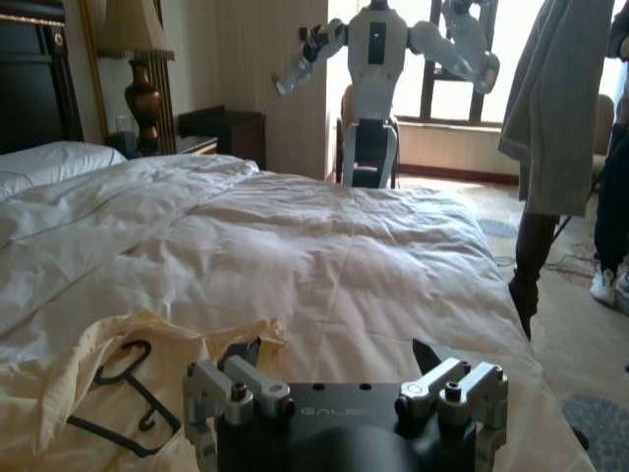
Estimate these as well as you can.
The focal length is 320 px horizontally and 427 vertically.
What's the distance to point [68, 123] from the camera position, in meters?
about 1.799 meters
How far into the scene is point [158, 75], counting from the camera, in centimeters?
about 240.1 centimeters
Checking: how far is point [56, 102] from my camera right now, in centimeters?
about 174.2 centimeters
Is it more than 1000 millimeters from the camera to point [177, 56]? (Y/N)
Y
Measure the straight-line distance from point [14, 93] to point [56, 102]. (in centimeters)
about 19.4 centimeters
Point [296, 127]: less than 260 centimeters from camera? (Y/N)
N
